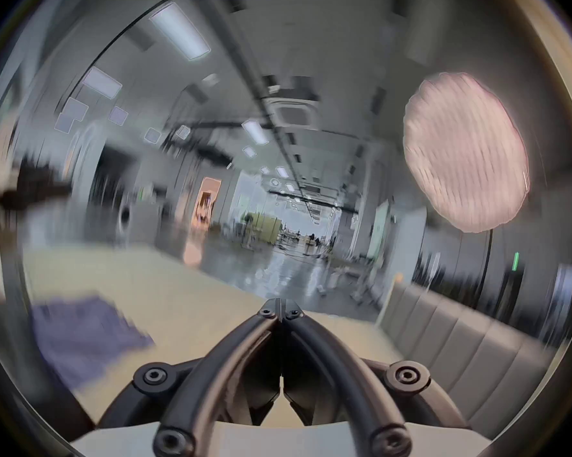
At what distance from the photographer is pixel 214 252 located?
4341 millimetres

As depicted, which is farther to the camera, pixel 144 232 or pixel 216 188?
pixel 216 188

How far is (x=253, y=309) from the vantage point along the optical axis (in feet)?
3.256

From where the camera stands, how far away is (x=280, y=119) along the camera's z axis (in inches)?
138.13

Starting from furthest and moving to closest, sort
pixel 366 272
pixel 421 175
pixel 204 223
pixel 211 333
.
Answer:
pixel 204 223 → pixel 366 272 → pixel 421 175 → pixel 211 333

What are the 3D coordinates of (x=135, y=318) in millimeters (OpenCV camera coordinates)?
(-549, 337, 466)

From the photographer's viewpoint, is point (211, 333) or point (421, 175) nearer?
point (211, 333)

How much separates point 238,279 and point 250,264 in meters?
1.574

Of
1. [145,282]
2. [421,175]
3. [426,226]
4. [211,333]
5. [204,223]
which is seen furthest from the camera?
[204,223]

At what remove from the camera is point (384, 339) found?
0.897 meters

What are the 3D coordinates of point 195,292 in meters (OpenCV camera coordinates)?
(-0.510, 0.366, 0.919)

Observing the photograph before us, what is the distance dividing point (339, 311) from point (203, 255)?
2878 millimetres

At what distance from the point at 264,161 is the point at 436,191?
7551 mm

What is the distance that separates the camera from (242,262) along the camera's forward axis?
14.542ft

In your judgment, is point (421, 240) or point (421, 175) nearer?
point (421, 175)

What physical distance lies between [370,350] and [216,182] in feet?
25.211

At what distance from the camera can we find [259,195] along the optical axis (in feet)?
25.183

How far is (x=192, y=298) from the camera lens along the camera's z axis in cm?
83.7

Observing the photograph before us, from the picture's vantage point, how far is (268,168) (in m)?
7.673

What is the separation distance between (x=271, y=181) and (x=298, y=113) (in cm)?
455.4

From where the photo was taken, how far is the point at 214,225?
711.1cm

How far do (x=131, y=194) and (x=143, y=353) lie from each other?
2.960m

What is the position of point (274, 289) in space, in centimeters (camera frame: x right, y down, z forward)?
(-19.1, 105.9, 308.4)
